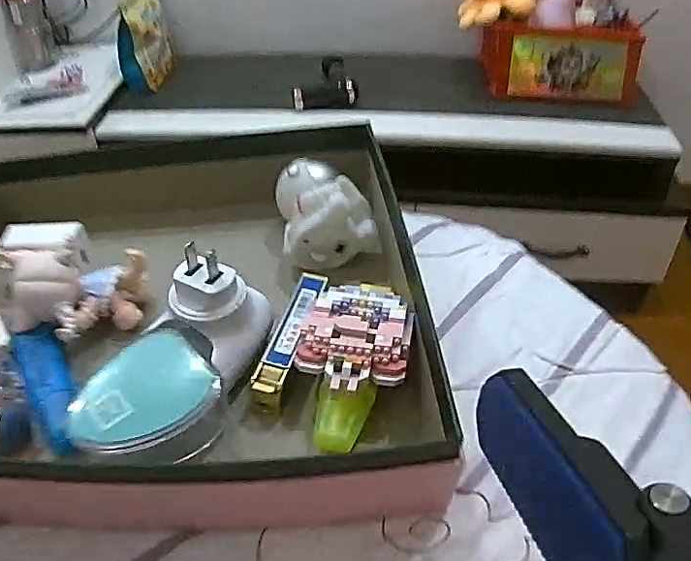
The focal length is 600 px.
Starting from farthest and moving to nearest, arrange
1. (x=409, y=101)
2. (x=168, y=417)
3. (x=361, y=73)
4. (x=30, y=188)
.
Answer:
(x=361, y=73) > (x=409, y=101) > (x=30, y=188) > (x=168, y=417)

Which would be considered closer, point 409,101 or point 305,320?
point 305,320

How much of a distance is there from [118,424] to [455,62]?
1.235 metres

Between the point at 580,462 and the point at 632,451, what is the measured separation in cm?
21.6

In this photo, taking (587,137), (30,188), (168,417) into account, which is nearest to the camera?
(168,417)

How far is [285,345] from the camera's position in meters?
0.291

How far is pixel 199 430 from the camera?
0.251 m

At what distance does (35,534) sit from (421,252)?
0.269 meters

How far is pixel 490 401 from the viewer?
111 mm

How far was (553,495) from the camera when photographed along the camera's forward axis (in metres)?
0.088

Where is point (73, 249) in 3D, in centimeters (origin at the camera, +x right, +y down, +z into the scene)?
(-15.8, -1.6, 32.3)

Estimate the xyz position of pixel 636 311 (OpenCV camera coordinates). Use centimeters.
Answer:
(68.1, 8.8, 127.9)

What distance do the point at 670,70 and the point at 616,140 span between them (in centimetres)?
46.1

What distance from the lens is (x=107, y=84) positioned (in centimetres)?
117.0

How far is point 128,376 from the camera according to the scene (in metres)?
0.256

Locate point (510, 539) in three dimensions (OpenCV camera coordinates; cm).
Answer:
(7.6, 11.3, 24.0)

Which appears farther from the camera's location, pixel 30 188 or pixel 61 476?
pixel 30 188

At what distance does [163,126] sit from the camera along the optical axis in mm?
1107

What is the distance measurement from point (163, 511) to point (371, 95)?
1.062 metres

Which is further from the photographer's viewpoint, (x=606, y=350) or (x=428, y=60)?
(x=428, y=60)

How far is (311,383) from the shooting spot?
0.978ft

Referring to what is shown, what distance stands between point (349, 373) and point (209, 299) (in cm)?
7.2

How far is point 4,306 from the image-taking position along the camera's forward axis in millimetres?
333
